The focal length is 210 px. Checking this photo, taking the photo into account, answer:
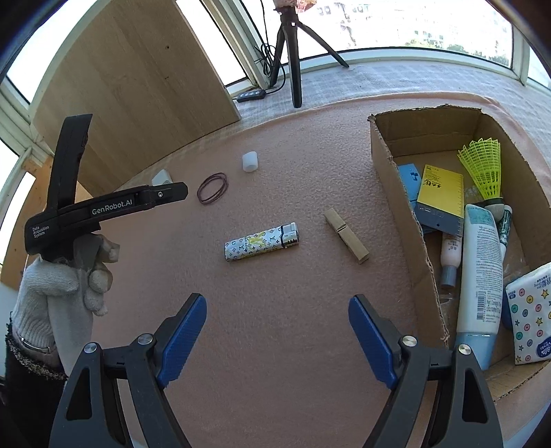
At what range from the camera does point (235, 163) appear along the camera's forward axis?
300 millimetres

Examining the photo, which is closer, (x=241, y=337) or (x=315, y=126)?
(x=241, y=337)

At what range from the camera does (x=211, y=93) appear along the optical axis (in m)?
0.31

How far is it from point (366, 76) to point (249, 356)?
49.1 centimetres

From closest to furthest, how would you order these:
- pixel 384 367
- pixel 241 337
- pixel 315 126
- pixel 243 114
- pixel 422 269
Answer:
pixel 384 367 < pixel 422 269 < pixel 241 337 < pixel 315 126 < pixel 243 114

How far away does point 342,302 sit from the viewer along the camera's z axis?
176mm

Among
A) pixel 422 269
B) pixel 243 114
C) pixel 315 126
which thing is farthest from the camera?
pixel 243 114

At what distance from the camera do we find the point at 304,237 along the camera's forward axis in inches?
8.42

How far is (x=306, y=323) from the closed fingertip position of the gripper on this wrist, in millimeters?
69

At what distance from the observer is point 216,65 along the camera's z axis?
368mm

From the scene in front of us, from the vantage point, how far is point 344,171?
0.23m

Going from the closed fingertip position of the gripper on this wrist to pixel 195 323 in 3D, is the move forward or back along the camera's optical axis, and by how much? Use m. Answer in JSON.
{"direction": "back", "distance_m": 0.034}

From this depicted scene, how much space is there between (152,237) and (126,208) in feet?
0.65

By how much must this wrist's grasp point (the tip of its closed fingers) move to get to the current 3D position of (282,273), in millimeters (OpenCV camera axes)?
(4, -2, 78)

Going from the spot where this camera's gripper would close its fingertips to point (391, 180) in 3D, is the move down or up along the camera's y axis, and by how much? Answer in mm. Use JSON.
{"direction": "up", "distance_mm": 86}

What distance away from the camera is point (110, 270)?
0.33 meters

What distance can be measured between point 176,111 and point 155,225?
0.745 ft

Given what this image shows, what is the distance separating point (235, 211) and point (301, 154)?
0.368 ft

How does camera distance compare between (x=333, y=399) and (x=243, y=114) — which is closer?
(x=333, y=399)

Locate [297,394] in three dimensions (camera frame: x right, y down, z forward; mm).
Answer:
(19, 139, 154)

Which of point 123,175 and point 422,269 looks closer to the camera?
point 422,269

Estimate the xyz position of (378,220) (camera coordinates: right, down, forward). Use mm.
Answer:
(100, -18, 192)

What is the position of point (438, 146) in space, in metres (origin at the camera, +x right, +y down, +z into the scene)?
(0.193, -0.110, 0.180)

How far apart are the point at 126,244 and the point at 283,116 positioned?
1.204 ft

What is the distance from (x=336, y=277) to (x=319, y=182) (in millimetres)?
111

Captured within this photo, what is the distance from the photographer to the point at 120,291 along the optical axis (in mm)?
296

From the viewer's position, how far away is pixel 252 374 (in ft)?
0.57
